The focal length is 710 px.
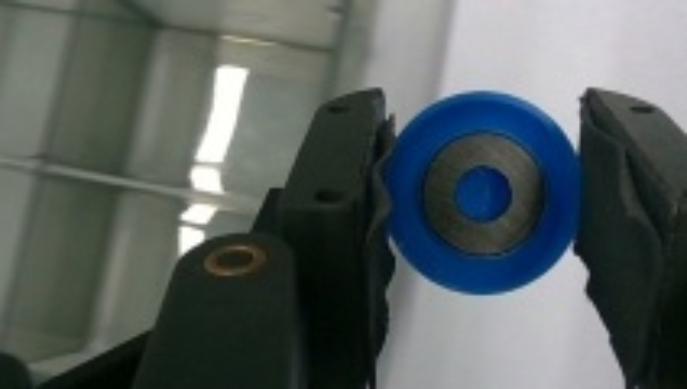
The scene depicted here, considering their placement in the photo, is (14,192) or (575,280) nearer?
(575,280)

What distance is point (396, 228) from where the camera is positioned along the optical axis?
3.73 inches

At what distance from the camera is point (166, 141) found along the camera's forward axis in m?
0.213

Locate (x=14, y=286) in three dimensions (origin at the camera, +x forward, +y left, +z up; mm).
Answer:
(177, 76, -22)

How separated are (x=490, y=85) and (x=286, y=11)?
5.9 centimetres

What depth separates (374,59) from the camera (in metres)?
0.202

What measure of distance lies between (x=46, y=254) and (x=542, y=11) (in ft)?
0.474

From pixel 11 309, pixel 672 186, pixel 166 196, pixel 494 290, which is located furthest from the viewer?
pixel 166 196

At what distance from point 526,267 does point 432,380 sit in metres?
0.105

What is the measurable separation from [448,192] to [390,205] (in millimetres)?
11

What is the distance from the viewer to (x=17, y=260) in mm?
176

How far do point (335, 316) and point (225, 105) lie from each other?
13.8 cm

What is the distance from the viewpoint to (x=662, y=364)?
0.078 metres

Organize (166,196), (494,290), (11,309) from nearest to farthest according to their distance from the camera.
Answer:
(494,290) < (11,309) < (166,196)

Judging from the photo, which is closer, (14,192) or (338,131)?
(338,131)

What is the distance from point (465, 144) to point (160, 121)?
0.462 feet

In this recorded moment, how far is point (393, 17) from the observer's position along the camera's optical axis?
20.1cm

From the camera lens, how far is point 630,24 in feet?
0.610

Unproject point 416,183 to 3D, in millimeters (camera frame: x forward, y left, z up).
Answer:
(94, -10, 2)

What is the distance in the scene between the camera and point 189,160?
211 millimetres

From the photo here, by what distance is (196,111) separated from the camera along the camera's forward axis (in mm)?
212

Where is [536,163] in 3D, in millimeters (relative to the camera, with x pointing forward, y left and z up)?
(92, -26, 4)

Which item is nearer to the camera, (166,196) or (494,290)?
(494,290)
